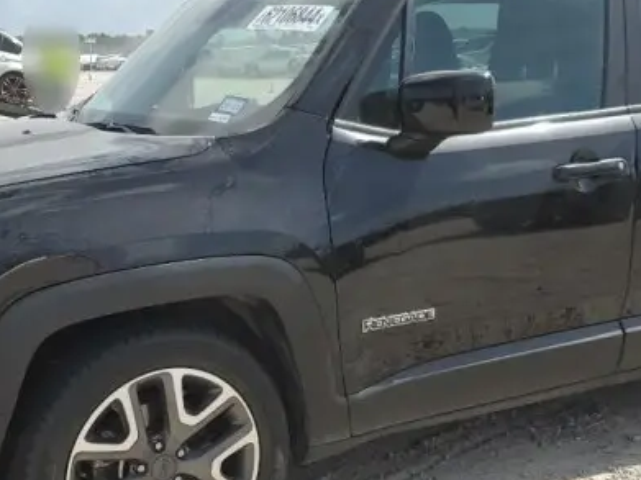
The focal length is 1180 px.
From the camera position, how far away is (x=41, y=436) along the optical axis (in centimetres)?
321

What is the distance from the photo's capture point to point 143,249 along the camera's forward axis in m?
3.29

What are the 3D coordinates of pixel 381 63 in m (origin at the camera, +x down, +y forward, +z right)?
(-0.57, 3.80, 0.20)

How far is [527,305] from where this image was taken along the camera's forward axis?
3.98m

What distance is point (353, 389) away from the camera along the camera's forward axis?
3.68 m

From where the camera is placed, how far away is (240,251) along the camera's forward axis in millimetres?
3412

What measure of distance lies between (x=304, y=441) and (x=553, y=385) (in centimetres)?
98

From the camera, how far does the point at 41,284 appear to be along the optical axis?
10.4ft

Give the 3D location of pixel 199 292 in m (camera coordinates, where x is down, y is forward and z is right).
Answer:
(0.15, 3.35, -0.34)

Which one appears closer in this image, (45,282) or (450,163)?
(45,282)

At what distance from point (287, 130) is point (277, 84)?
0.75 feet

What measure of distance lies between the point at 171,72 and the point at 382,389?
4.60ft

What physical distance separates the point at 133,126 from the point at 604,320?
1.78 m

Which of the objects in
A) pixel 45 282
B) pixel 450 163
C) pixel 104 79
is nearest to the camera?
pixel 45 282

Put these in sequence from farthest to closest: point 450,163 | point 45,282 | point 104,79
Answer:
point 104,79 > point 450,163 > point 45,282

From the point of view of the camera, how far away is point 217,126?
3698mm

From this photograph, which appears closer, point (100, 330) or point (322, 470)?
point (100, 330)

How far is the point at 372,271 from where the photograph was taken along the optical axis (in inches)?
143

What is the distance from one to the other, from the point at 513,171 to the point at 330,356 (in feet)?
2.96

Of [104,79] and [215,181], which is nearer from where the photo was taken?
[215,181]

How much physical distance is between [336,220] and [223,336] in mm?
493

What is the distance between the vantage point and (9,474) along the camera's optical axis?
3.26 m

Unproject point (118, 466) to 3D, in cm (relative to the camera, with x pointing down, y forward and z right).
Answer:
(65, 337, -58)
